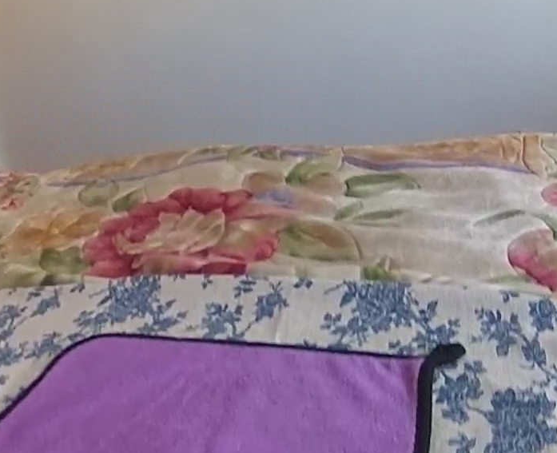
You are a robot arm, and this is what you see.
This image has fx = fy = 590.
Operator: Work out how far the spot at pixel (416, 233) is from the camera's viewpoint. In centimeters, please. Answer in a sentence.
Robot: The spot at pixel (416, 233) lies at roughly 64.2 centimeters from the camera.
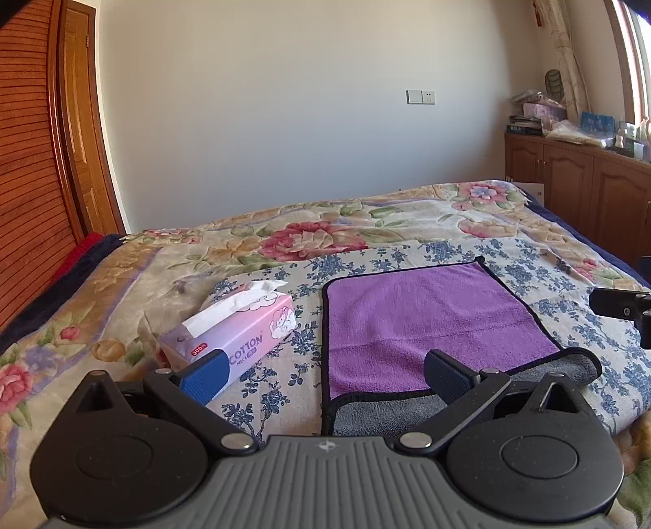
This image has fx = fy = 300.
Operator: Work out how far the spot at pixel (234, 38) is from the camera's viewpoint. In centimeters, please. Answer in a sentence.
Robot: The spot at pixel (234, 38) lies at roughly 122.1 centimeters from the camera.
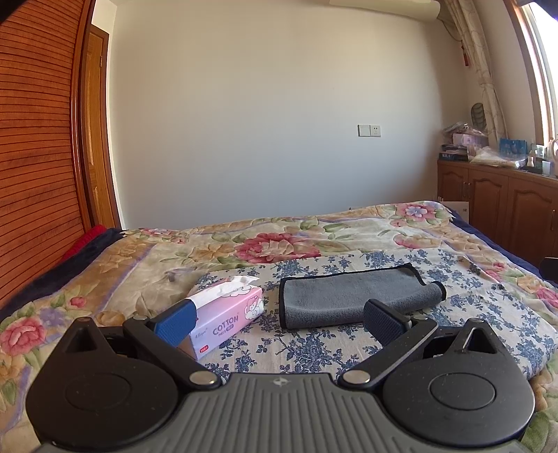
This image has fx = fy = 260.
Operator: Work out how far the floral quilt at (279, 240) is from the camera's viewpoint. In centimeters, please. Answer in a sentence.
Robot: The floral quilt at (279, 240) lies at roughly 89.0 centimeters from the camera.
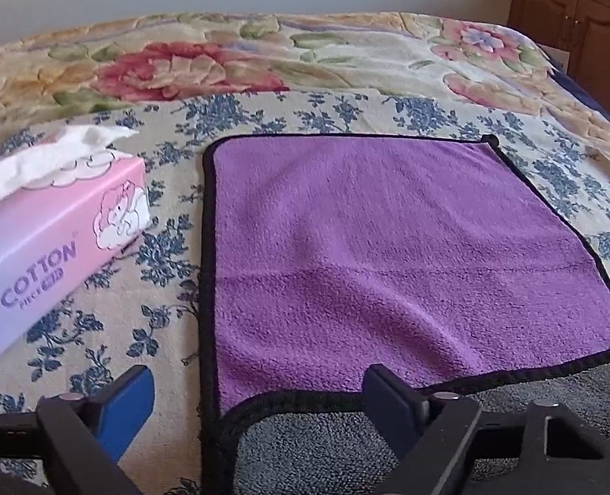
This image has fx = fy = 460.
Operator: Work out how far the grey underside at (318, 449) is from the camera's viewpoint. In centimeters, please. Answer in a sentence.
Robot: The grey underside at (318, 449) lies at roughly 16.9 centimeters from the camera.
